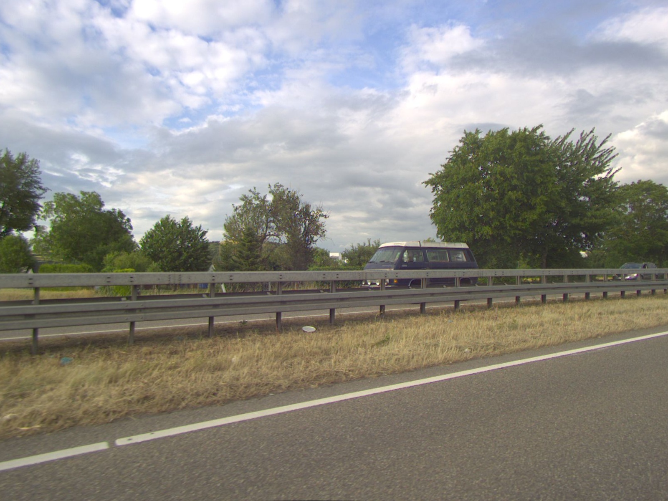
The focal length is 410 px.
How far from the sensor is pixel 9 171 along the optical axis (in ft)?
148

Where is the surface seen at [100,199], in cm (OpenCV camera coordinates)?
(-3693, -770, 6337)

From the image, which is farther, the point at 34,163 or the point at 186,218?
the point at 34,163

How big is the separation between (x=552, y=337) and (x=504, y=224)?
24830 millimetres

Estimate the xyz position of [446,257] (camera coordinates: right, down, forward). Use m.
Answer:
(4.10, 0.24, 15.23)

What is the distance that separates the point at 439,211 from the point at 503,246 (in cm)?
549

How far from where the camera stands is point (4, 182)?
143ft

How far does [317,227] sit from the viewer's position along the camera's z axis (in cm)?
4180

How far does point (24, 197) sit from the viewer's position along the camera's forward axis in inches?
1845

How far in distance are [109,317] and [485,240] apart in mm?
30515

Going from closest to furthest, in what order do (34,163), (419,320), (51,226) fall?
1. (419,320)
2. (34,163)
3. (51,226)

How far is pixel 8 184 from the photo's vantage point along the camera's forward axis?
44265mm

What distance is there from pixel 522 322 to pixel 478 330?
2015mm

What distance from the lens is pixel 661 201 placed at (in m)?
46.7

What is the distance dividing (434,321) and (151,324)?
18.8 feet

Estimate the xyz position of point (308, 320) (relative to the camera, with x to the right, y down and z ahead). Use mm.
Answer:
(-533, 1399, 8500)

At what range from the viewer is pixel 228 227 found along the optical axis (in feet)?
115

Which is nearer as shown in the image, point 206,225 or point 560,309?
point 560,309

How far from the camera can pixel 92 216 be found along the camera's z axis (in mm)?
55454

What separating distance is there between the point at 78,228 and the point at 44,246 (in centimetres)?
861

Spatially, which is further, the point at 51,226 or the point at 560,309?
the point at 51,226

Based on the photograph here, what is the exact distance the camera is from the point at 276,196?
35136mm

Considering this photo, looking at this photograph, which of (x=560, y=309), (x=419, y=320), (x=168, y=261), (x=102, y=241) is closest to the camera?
(x=419, y=320)
